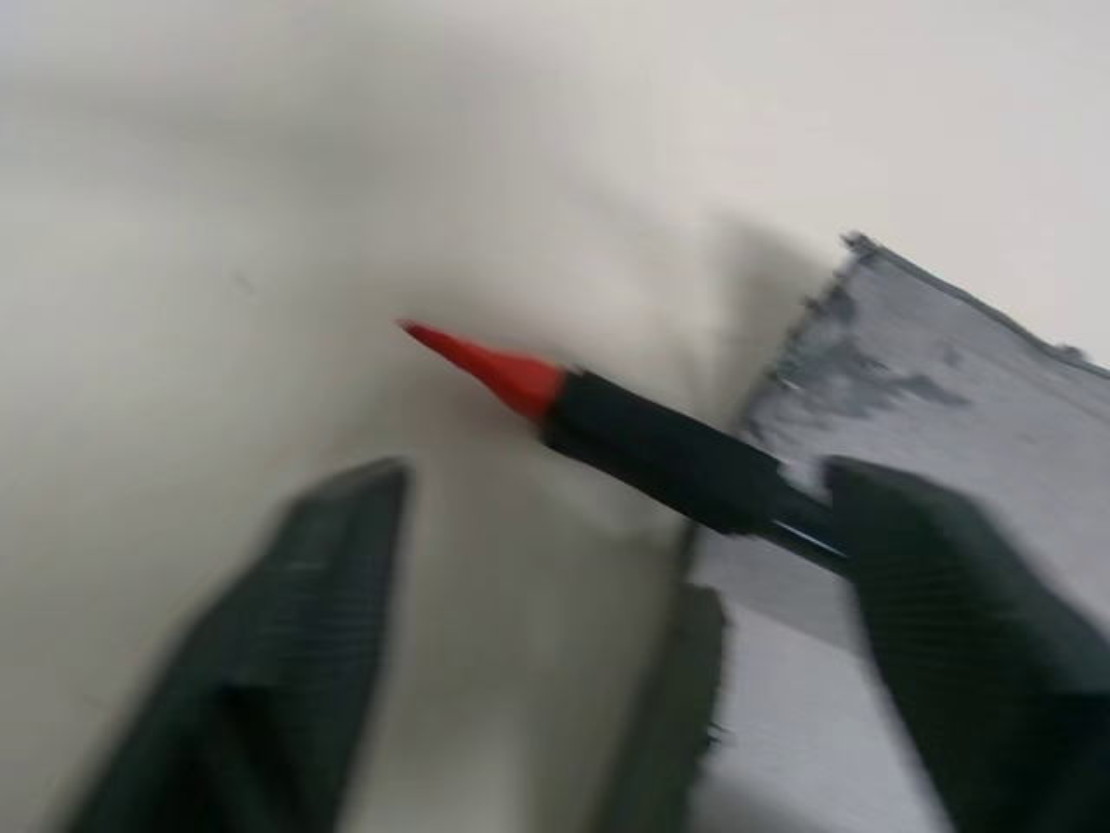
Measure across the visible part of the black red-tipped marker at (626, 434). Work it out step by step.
Physical size ≈ 1.5 cm
Edges: (608, 475), (644, 398)
Size in the image = √((644 − 608)² + (475 − 398)²) = 85 px
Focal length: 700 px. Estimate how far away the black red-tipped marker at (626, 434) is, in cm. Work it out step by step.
Depth = focal length × physical size / size in the image = 700 × 1.5 / 85 = 12.4 cm
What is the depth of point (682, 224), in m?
0.15
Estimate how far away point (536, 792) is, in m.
0.10
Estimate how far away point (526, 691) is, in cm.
11.0
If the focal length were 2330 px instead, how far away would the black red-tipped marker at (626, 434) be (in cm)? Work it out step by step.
Depth = focal length × physical size / size in the image = 2330 × 1.5 / 85 = 41.1 cm
